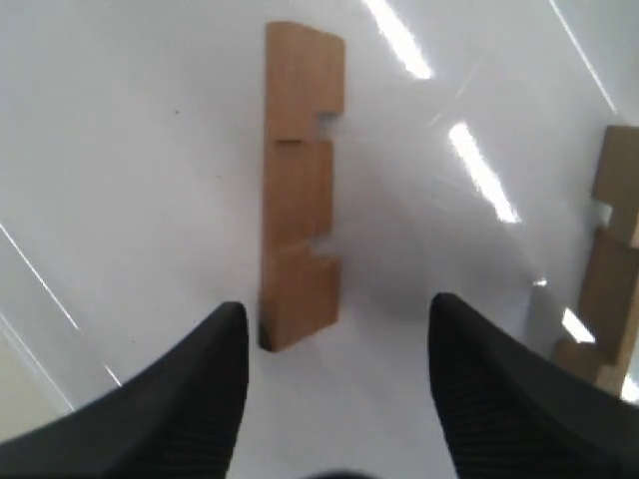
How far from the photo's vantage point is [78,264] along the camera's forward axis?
149mm

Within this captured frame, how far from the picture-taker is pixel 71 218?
14.6cm

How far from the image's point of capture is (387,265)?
13.5 centimetres

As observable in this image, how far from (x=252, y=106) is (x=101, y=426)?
0.088 meters

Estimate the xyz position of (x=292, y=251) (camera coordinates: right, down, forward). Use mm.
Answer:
(-6, 8, 120)

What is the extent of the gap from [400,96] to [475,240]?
43mm

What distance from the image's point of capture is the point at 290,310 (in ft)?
0.396

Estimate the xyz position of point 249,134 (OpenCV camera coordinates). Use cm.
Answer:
(-1.9, -2.3, 13.2)

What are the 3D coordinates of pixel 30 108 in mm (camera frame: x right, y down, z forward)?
(-81, -32, 140)

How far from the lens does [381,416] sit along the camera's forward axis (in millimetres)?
145

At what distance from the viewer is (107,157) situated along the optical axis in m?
0.140

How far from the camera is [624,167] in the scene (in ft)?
0.365

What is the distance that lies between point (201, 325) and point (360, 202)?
54 mm

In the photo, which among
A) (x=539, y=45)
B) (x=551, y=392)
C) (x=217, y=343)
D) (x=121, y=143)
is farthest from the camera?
(x=121, y=143)

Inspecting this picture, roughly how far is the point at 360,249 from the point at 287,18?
6.3 cm

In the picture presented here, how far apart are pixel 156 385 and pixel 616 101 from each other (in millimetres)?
118

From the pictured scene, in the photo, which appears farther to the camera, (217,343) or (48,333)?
(48,333)

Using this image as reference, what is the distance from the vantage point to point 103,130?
0.139 m

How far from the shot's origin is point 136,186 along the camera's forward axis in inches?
5.54

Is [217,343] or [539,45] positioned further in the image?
[539,45]

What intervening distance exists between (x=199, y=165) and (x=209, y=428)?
72 millimetres

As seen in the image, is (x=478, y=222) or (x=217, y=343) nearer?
(x=217, y=343)

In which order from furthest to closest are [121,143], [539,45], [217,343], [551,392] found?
1. [121,143]
2. [539,45]
3. [217,343]
4. [551,392]
